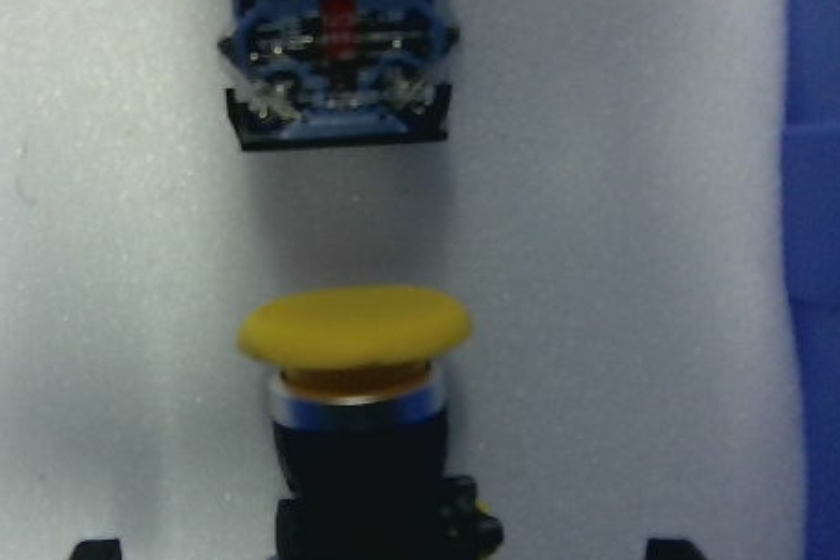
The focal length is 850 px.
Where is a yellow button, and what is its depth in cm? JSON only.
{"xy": [347, 328], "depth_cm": 13.8}
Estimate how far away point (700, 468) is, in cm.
16.7
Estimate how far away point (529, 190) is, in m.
0.16
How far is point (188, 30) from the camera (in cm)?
15.7
